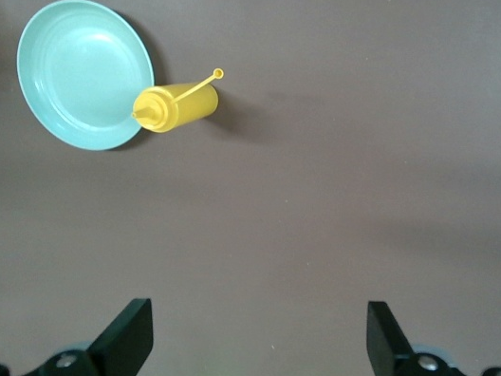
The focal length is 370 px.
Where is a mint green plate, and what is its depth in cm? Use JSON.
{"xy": [83, 60], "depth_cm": 51.0}
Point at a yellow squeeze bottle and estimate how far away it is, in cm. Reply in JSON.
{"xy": [163, 107], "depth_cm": 36.7}
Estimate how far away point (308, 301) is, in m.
0.581
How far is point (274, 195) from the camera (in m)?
0.536
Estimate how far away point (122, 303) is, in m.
0.629
